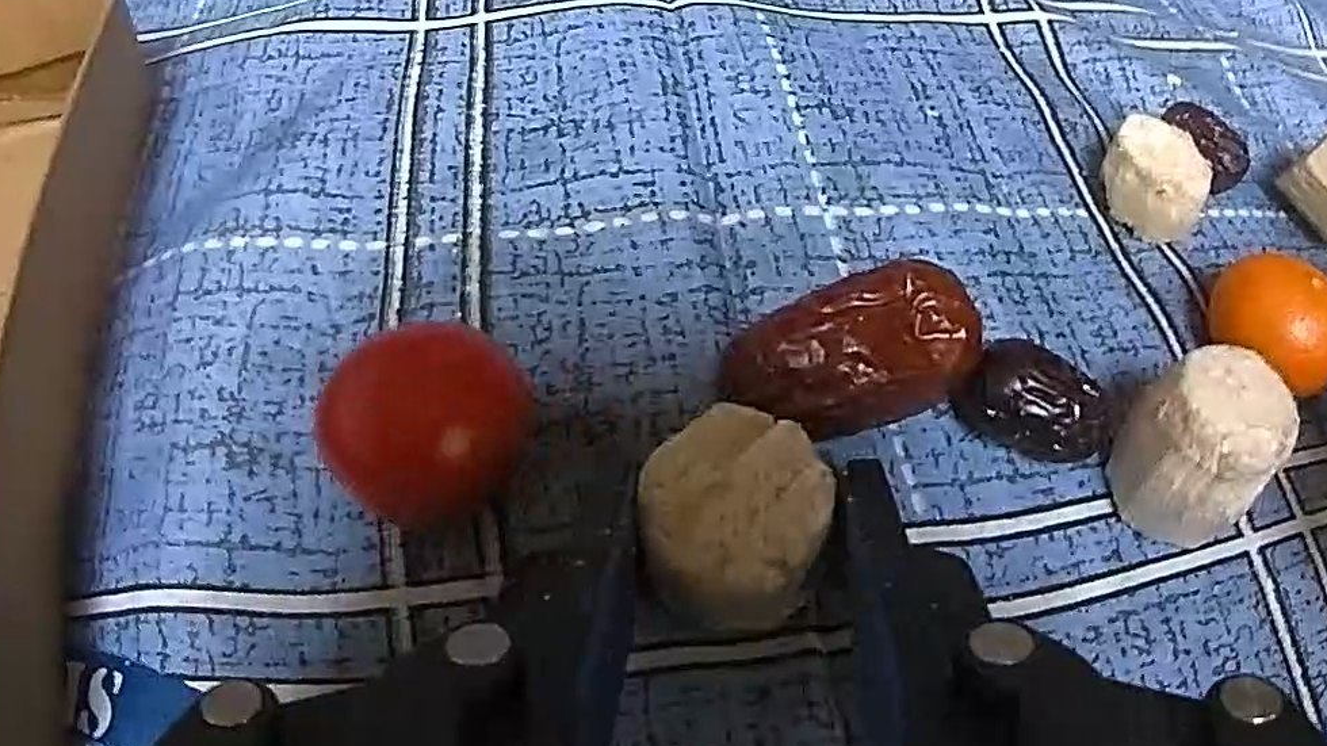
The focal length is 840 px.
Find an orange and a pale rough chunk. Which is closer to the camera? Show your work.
Orange: pixel (1274, 305), depth ~ 14.3 cm
Pale rough chunk: pixel (741, 494), depth ~ 10.9 cm
Compare the depths: 10.9 < 14.3
Closer: pale rough chunk
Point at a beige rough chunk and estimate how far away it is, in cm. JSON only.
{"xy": [1207, 433], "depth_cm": 11.6}
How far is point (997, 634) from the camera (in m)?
0.078
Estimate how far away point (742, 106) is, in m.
0.185
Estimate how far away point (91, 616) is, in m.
0.095
